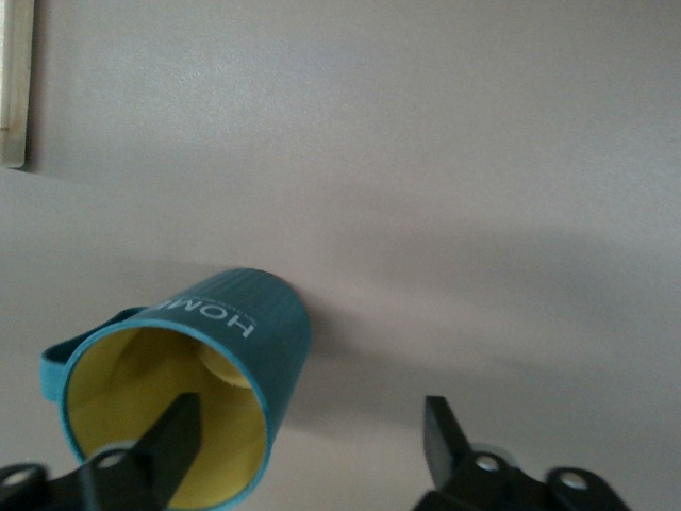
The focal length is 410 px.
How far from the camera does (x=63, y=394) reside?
0.482 ft

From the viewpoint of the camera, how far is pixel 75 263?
241mm

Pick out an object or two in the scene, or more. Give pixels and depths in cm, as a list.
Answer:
- cup (250, 320): 16.8 cm

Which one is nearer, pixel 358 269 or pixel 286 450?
pixel 358 269

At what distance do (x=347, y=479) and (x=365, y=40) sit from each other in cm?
24.5

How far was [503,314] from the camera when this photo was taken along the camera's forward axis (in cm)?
21.8

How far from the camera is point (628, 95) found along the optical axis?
0.192 metres

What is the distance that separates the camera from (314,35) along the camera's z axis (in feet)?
0.666

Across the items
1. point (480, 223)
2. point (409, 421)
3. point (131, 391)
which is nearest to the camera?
point (131, 391)

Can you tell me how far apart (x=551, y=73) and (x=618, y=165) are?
55mm

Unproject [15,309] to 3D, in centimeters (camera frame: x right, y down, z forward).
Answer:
(-20.2, 3.2, 25.2)

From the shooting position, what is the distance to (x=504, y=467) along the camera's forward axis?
104mm

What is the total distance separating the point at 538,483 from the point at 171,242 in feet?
0.674

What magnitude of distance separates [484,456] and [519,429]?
0.142m

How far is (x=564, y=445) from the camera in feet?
0.746

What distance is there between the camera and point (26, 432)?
268mm

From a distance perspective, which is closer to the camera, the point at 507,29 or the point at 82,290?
the point at 507,29

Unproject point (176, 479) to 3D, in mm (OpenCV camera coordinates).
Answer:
(-53, 71, 129)
